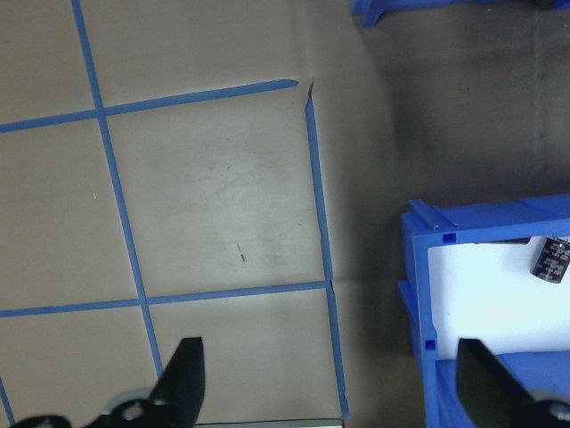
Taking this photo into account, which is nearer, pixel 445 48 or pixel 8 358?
pixel 445 48

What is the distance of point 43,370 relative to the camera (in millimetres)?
571

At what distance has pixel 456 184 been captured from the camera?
45.9 cm

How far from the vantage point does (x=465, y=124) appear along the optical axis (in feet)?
1.455

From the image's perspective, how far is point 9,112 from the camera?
489mm

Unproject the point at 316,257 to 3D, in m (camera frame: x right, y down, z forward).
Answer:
(0.033, 0.051, 0.495)

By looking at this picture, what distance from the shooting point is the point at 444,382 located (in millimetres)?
442

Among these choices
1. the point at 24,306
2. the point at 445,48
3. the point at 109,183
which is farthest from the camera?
the point at 24,306

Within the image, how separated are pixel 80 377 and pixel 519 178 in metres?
0.613

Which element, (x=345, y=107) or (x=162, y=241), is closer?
(x=345, y=107)

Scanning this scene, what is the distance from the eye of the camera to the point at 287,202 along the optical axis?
482 millimetres

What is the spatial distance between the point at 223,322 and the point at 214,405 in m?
0.125

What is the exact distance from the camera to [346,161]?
0.465 m

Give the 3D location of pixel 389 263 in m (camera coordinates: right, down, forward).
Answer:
(0.119, 0.058, 0.488)

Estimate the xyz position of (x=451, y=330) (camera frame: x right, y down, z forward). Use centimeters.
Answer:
(18.9, 13.4, 47.7)

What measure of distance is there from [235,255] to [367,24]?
11.69 inches

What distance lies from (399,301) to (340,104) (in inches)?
9.55

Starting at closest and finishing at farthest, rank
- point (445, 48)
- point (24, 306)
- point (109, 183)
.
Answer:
point (445, 48) < point (109, 183) < point (24, 306)

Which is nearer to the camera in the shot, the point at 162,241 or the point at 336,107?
the point at 336,107

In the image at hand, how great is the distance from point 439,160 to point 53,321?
0.531 metres

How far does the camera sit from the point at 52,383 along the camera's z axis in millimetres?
575

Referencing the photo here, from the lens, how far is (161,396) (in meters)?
0.108

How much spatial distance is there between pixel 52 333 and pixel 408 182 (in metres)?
0.504
